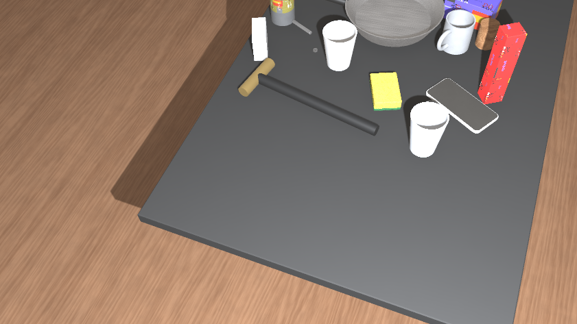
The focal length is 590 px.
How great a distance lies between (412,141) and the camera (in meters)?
1.190

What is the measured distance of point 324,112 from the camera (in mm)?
1280

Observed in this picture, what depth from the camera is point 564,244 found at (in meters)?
1.754

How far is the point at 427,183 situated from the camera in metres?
1.177

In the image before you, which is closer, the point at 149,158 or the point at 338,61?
the point at 338,61

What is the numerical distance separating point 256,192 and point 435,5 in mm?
676

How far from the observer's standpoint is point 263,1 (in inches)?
97.11

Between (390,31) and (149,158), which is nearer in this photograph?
(390,31)

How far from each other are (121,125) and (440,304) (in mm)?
1423

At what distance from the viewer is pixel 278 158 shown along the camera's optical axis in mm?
1227

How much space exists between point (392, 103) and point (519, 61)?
1.106 feet

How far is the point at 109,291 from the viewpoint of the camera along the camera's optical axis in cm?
171.8

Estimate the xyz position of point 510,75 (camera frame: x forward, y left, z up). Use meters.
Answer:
(1.230, -0.463, 0.181)

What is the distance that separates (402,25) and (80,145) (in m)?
1.207

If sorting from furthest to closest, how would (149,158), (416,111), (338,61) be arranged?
1. (149,158)
2. (338,61)
3. (416,111)

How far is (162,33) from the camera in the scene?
7.779 feet

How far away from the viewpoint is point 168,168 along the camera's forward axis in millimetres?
1222

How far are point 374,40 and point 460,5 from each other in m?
0.223

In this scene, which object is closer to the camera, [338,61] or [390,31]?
[338,61]

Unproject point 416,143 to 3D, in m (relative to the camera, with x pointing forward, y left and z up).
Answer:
(1.183, -0.257, 0.037)

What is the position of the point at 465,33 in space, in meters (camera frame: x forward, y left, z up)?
(1.333, -0.401, 0.292)

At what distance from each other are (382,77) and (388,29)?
0.187m

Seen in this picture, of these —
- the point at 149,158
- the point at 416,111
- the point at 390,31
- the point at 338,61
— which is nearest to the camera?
the point at 416,111
